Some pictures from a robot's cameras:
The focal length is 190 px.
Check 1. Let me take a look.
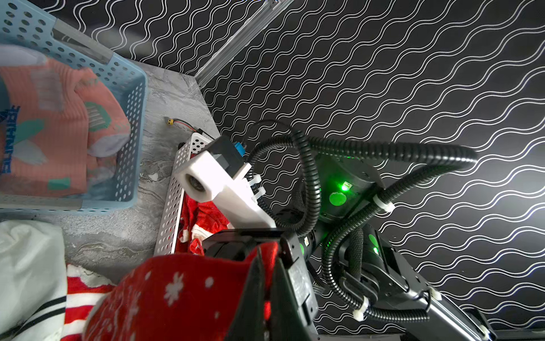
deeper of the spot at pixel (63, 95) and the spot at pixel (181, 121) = The spot at pixel (181, 121).
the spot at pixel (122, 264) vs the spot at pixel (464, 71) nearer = The spot at pixel (122, 264).
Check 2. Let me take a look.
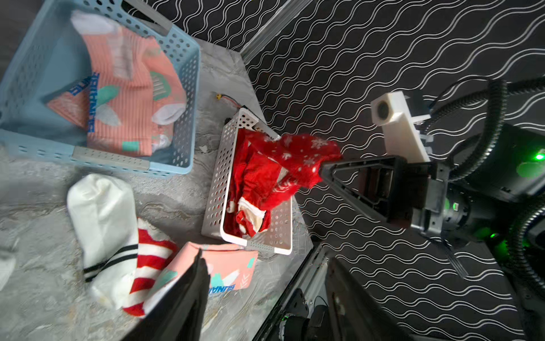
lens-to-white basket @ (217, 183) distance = 40.9 cm.
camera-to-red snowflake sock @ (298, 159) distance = 23.7 cm.
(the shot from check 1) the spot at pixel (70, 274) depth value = 24.7 cm.
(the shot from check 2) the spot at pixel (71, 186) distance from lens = 26.8 cm.
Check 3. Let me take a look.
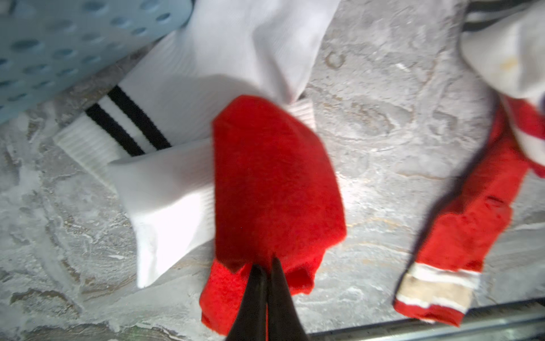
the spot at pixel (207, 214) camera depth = 14.1 cm.
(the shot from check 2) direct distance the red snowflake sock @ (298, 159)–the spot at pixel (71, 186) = 31.8 cm.
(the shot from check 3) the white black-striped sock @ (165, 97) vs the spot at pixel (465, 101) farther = The spot at pixel (465, 101).
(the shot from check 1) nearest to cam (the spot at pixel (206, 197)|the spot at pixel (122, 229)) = The spot at pixel (206, 197).
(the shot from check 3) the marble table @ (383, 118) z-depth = 15.0 cm.
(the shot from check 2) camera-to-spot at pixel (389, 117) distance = 22.3 cm.
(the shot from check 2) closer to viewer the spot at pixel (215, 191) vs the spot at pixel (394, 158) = The spot at pixel (394, 158).
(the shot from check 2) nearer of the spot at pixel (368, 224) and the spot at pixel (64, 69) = The spot at pixel (64, 69).
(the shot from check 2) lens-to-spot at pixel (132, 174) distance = 32.8 cm.
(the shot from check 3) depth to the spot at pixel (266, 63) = 12.5 cm.
